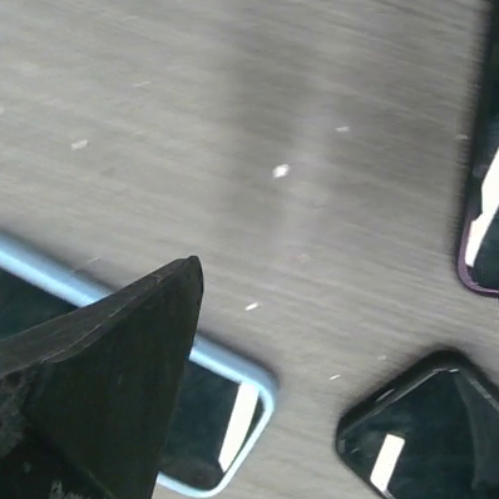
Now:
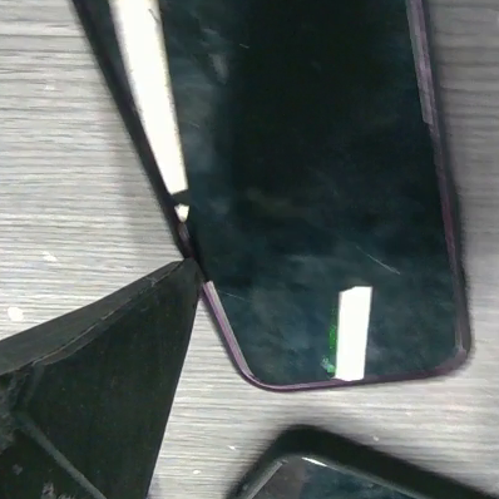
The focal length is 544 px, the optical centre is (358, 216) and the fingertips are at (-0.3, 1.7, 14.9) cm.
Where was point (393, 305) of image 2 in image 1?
out of view
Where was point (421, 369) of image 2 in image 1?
out of view
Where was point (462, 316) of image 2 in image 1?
out of view
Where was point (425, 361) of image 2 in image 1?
out of view
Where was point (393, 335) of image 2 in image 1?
out of view
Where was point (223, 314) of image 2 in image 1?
[474, 208]
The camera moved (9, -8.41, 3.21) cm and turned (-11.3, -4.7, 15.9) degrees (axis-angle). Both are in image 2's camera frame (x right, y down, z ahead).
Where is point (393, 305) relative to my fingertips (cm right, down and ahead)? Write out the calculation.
In image 1: out of view, so can't triangulate
Depth ≈ 15.7 cm
Right of the camera = (x - centre x) × depth / focal length = (393 - 358) × 15.7 / 544 = 1.0 cm
Down from the camera = (y - centre y) × depth / focal length = (305 - 216) × 15.7 / 544 = 2.6 cm
Offset = (right, down, depth) - fingertips = (1.0, 2.6, 15.7) - (-0.3, 1.7, 14.9) = (1.3, 0.9, 0.8) cm
Between the fingers? maybe
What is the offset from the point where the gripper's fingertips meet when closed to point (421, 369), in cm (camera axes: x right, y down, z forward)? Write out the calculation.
In image 1: out of view, so can't triangulate
Depth ≈ 17.2 cm
Right of the camera = (x - centre x) × depth / focal length = (421 - 358) × 17.2 / 544 = 2.0 cm
Down from the camera = (y - centre y) × depth / focal length = (369 - 216) × 17.2 / 544 = 4.8 cm
Offset = (right, down, depth) - fingertips = (2.0, 4.8, 17.2) - (-0.3, 1.7, 14.9) = (2.3, 3.1, 2.3) cm
Between the fingers? no
